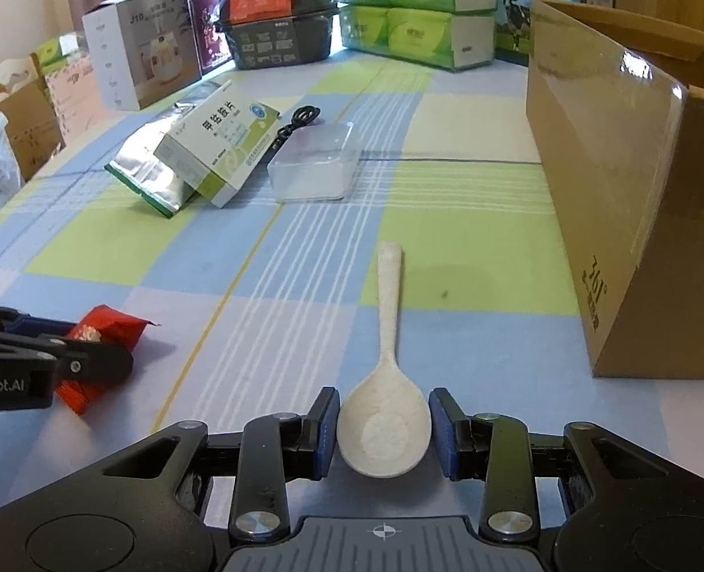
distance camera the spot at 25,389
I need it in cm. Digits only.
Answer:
11.0
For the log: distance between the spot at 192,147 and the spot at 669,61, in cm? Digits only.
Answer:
45.6
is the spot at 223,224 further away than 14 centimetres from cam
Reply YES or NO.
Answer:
YES.
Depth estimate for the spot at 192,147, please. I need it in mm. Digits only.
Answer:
292
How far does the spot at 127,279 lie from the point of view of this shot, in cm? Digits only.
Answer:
26.3
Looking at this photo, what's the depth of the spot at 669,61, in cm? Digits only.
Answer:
30.6
